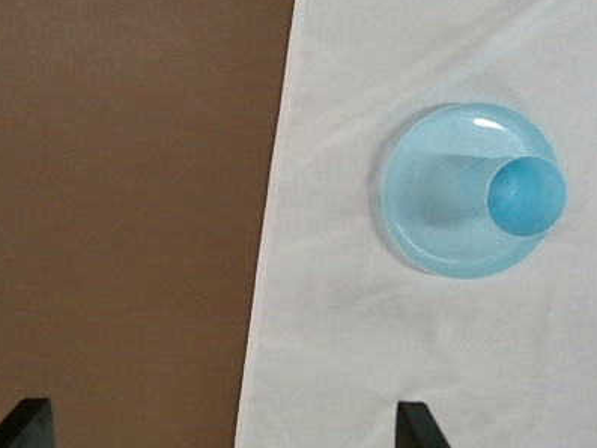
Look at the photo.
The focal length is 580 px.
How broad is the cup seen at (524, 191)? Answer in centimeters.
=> 7.2 cm.
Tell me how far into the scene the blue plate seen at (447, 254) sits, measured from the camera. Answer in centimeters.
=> 62.0 cm.
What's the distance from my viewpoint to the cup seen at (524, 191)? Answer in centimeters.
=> 53.8 cm.
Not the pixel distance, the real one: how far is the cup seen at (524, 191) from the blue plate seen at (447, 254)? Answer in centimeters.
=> 11.4 cm.
